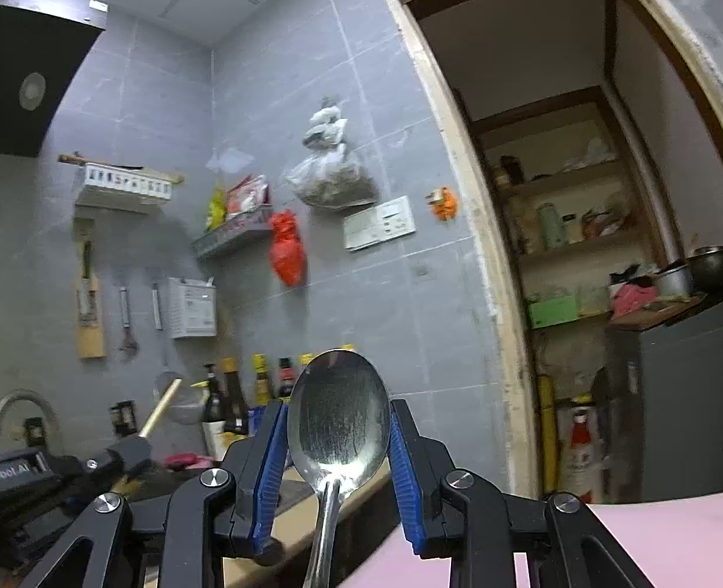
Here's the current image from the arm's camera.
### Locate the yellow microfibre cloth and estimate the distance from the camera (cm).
Not in frame.

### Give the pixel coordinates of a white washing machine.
White washing machine not visible.

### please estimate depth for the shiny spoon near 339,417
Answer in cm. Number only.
11.7

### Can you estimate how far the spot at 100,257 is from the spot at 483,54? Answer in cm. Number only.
196.4

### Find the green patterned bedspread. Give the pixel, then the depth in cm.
Green patterned bedspread not found.

